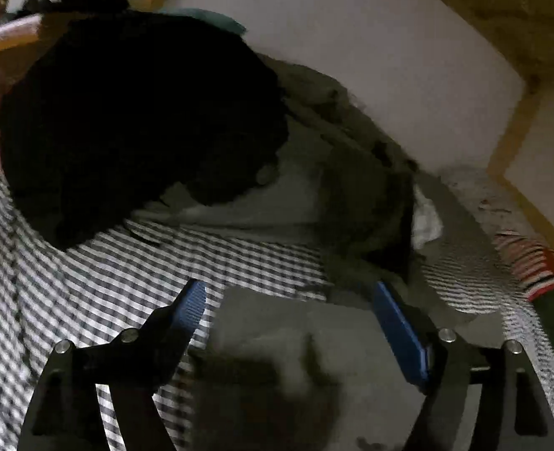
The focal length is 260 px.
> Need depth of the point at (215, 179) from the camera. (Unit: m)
0.329 meters.
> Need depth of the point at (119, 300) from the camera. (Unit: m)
0.226 meters.
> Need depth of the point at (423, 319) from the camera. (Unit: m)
0.085 meters.
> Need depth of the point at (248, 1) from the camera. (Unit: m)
0.678 meters.
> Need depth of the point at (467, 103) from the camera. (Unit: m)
0.911 meters.
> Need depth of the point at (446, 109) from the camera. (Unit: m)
0.943 meters.
